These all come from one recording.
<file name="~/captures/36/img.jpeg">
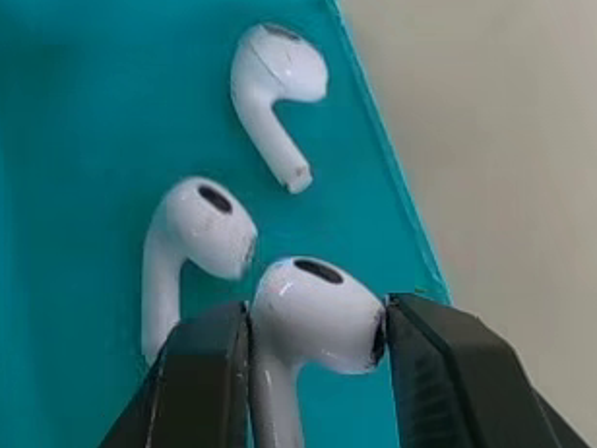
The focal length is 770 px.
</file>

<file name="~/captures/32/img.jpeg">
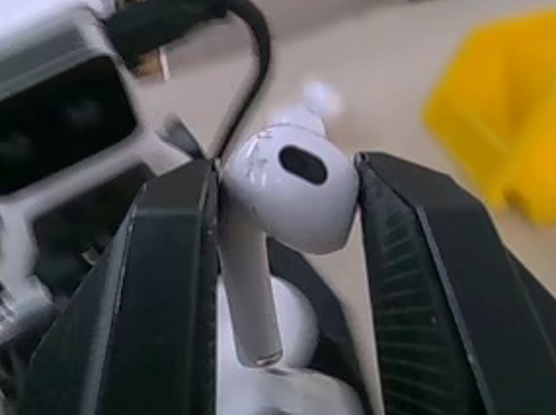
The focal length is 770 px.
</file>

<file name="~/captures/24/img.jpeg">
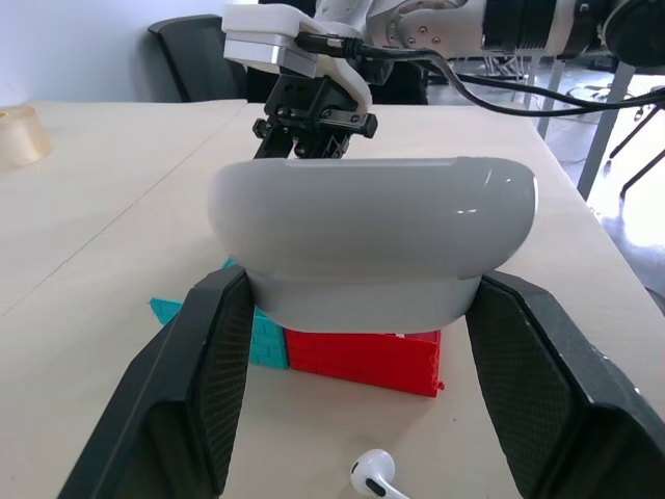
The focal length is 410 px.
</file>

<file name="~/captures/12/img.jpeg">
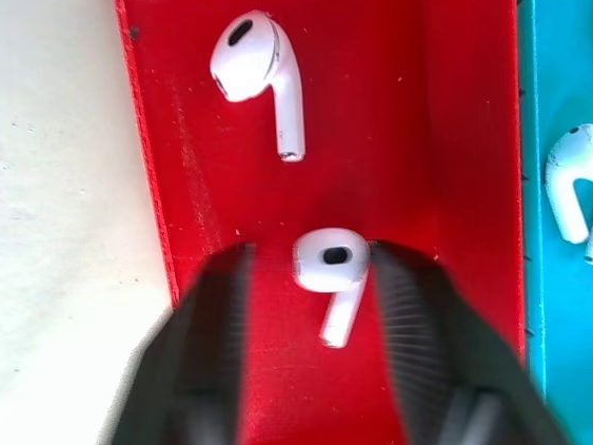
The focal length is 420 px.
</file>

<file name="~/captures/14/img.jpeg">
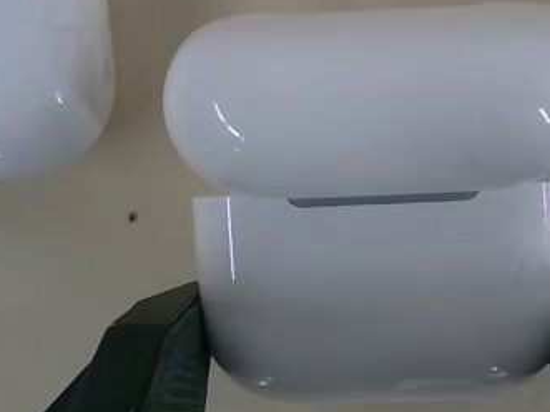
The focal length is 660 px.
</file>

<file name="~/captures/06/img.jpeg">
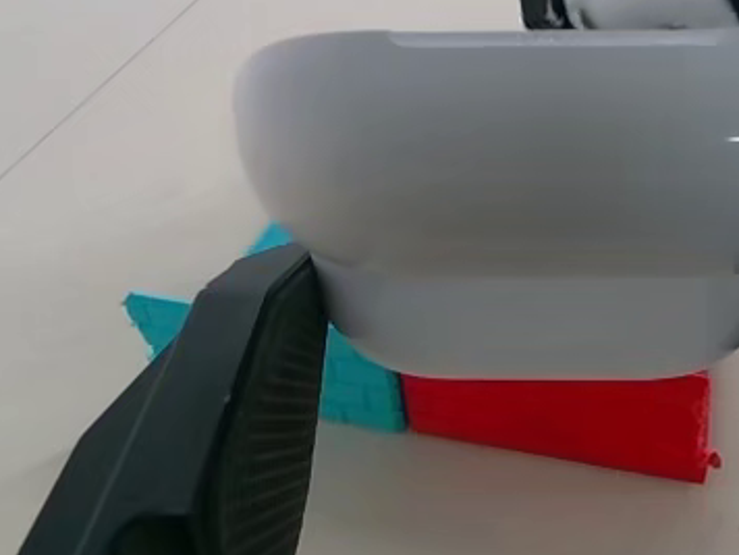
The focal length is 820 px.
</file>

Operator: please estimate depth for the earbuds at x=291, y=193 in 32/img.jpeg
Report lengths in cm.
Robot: Looks like 9.7 centimeters.
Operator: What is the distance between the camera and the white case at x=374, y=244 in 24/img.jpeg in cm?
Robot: The white case at x=374, y=244 in 24/img.jpeg sits about 7.3 centimeters away.
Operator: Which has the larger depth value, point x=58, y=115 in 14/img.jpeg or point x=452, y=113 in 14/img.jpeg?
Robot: Point x=58, y=115 in 14/img.jpeg is the more distant one.
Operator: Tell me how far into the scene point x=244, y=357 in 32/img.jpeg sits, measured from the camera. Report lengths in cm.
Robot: Depth: 12.3 centimeters.
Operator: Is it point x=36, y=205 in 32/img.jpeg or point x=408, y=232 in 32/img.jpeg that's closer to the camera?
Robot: It's point x=408, y=232 in 32/img.jpeg.
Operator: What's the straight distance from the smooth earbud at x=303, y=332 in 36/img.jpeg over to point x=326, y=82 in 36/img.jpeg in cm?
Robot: About 9.5 centimeters apart.
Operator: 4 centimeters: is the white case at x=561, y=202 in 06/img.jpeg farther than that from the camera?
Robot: yes
